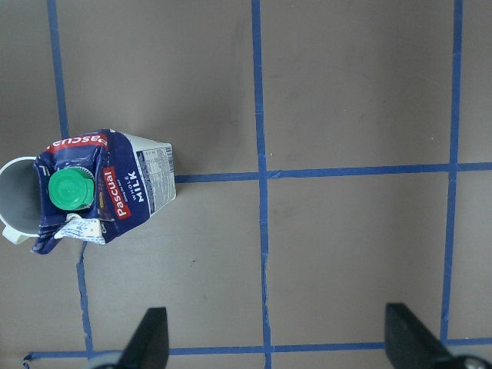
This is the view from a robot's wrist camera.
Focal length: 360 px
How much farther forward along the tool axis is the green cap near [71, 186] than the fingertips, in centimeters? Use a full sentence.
Depth-wise, along the approach, the green cap near [71, 186] lies in front of the fingers by 10.5 centimeters.
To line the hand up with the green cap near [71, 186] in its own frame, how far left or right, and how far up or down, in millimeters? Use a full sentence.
Aligning the claw with the green cap near [71, 186] in the gripper's own frame takes 140 millimeters to the left and 45 millimeters up.
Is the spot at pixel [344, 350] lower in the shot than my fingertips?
Yes.
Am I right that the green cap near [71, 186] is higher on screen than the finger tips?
Yes.
